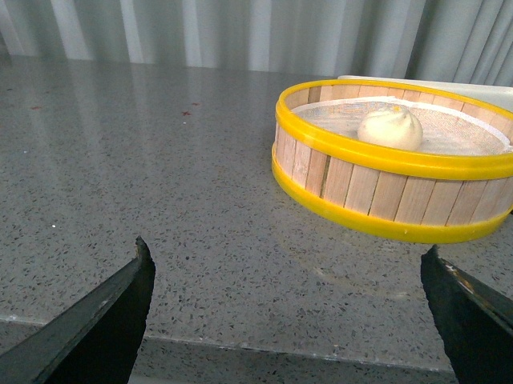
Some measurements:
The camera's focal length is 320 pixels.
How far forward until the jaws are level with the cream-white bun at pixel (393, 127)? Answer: 19 centimeters
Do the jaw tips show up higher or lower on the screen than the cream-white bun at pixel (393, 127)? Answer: lower
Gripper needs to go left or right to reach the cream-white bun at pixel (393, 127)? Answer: right
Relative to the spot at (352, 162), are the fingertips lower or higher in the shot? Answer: lower
